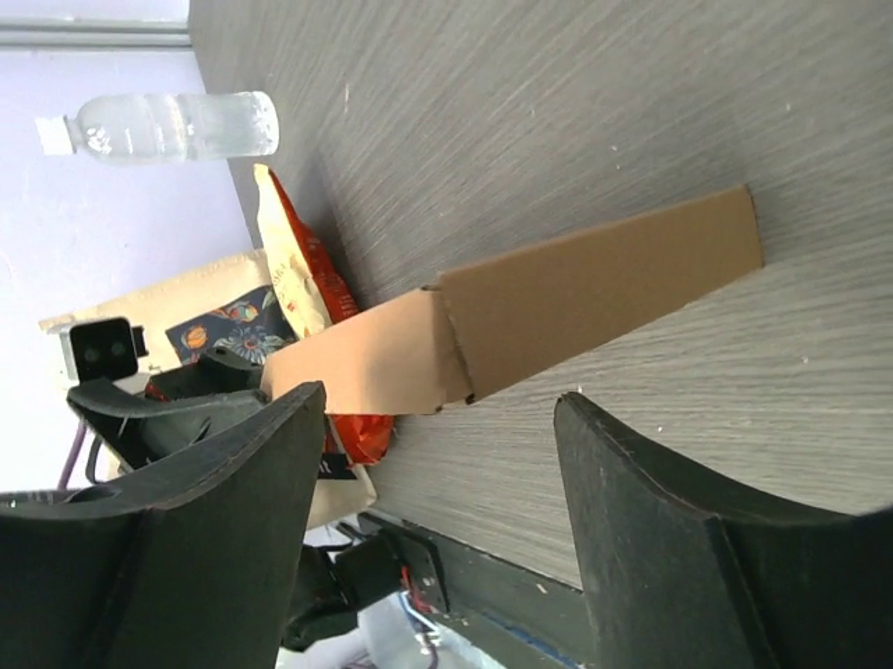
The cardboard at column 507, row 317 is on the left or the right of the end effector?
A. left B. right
B. right
